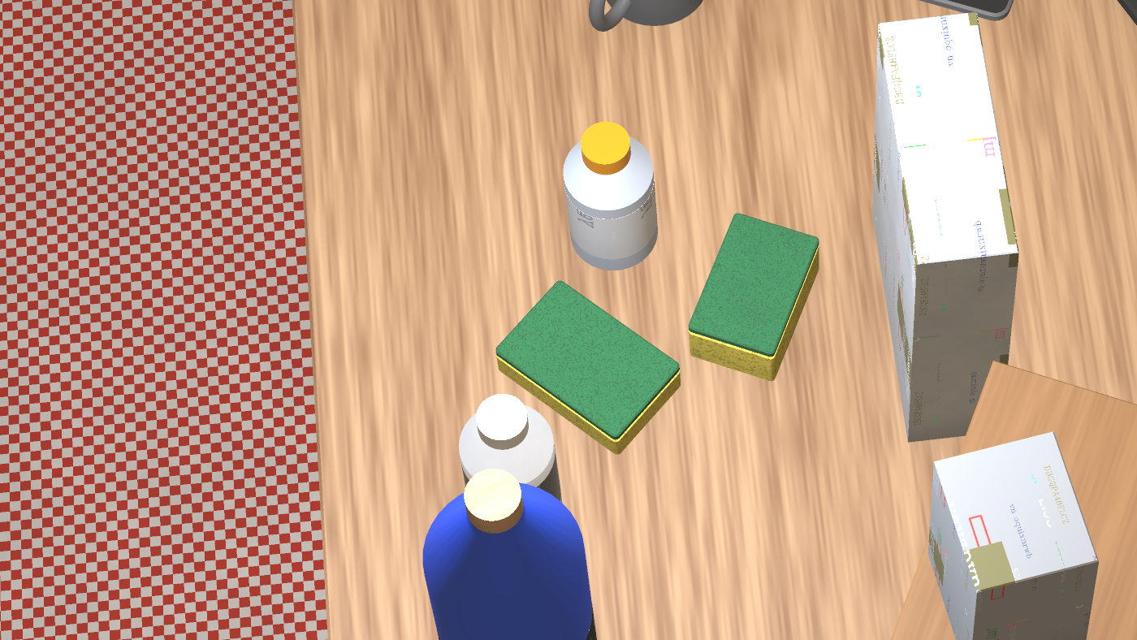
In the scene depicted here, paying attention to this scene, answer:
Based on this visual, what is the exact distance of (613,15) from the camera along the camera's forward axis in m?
2.460

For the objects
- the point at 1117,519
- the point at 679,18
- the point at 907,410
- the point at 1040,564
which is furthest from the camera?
the point at 679,18

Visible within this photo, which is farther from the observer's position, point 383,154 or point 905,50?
point 383,154

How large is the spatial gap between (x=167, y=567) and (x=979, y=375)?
121.9cm

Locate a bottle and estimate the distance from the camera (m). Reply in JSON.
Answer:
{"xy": [507, 565], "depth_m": 2.022}

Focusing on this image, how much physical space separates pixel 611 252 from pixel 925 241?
0.984 ft

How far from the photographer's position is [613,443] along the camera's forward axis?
2.333m

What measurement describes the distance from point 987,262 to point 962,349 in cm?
10.6

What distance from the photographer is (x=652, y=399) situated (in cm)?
233.6

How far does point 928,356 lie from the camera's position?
7.342 ft

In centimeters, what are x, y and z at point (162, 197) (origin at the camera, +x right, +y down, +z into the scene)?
(-37.1, -11.1, 348.7)

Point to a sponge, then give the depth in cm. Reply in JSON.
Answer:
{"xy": [754, 296], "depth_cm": 234.7}

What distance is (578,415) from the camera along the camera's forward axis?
2339 millimetres

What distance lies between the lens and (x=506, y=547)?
2.015 meters

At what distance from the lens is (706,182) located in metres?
2.432

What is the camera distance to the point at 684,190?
2431 mm

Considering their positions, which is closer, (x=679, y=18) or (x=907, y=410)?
(x=907, y=410)

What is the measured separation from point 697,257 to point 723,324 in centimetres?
8.1

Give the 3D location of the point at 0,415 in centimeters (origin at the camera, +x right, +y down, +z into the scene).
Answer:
(-50.4, 8.5, 339.5)
